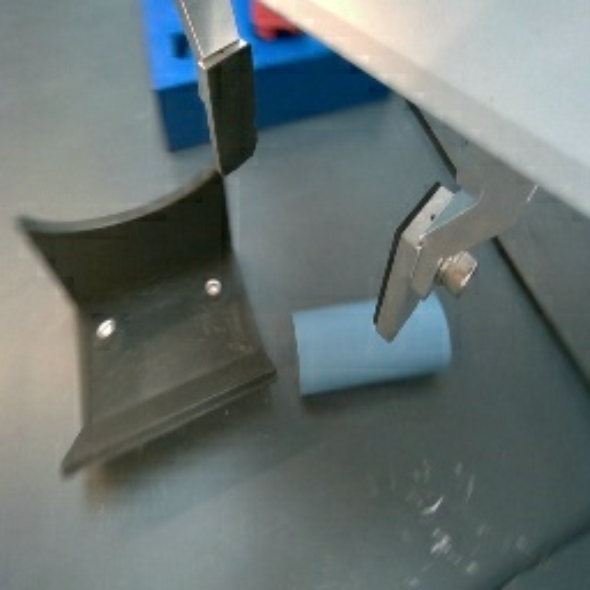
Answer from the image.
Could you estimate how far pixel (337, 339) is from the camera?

227 mm

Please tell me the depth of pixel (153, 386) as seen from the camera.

234 mm

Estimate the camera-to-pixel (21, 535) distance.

204 mm

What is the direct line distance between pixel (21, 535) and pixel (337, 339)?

202 mm

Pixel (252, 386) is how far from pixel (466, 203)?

142 mm

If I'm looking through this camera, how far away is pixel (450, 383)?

248 mm

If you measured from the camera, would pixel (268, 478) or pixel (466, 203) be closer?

pixel (466, 203)

